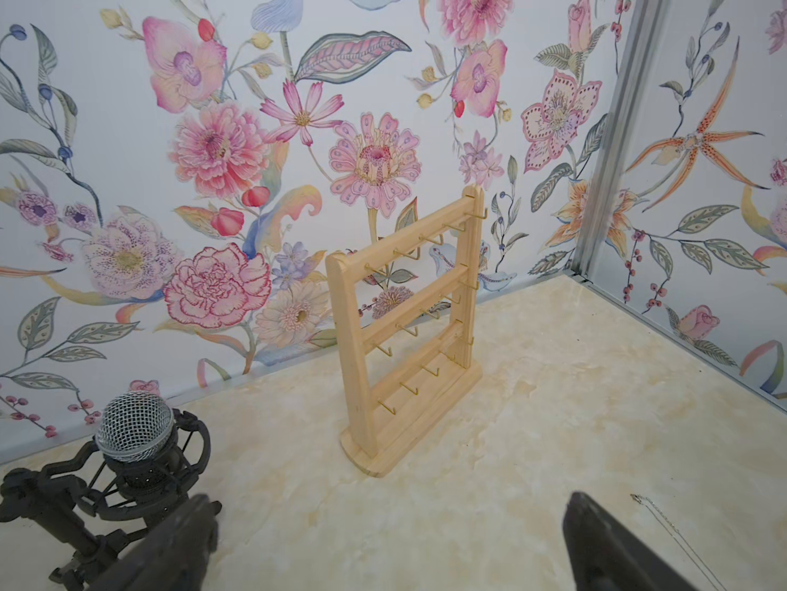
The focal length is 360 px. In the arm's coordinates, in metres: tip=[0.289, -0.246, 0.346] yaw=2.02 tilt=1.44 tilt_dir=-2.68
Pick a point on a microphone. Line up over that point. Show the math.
Microphone: pixel (136, 428)
Spot straight below the gripper: below the image
Gap right in the image: about -0.198 m
Gap up in the image: about 0.126 m
Image right, in the arm's axes = (cos(yaw), sin(yaw)) = (cos(2.02), sin(2.02)) = (-0.434, 0.901)
Image up, in the arm's axes = (-sin(yaw), cos(yaw)) = (-0.901, -0.434)
Move = gap right * image right + gap up * image up = -0.198 * (-0.434, 0.901) + 0.126 * (-0.901, -0.434) = (-0.028, -0.233) m
Target = tip + move = (0.289, -0.246) + (-0.028, -0.233) = (0.261, -0.479) m
Length of the move = sqrt((-0.028)^2 + (-0.233)^2) = 0.235 m
Lined up to begin with (within 0.02 m)? 0.235 >= 0.02, so no
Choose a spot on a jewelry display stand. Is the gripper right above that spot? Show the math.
Jewelry display stand: pixel (351, 361)
Spot straight below the gripper: below the image
Gap right in the image: about -0.052 m
Gap up in the image: about 0.243 m
Image right, in the arm's axes = (cos(yaw), sin(yaw)) = (cos(2.02), sin(2.02)) = (-0.434, 0.901)
Image up, in the arm's axes = (-sin(yaw), cos(yaw)) = (-0.901, -0.434)
Move = gap right * image right + gap up * image up = -0.052 * (-0.434, 0.901) + 0.243 * (-0.901, -0.434) = (-0.196, -0.152) m
Target = tip + move = (0.289, -0.246) + (-0.196, -0.152) = (0.093, -0.398) m
Length of the move = sqrt((-0.196)^2 + (-0.152)^2) = 0.248 m
Lined up (within 0.02 m)? 0.248 >= 0.02, so no
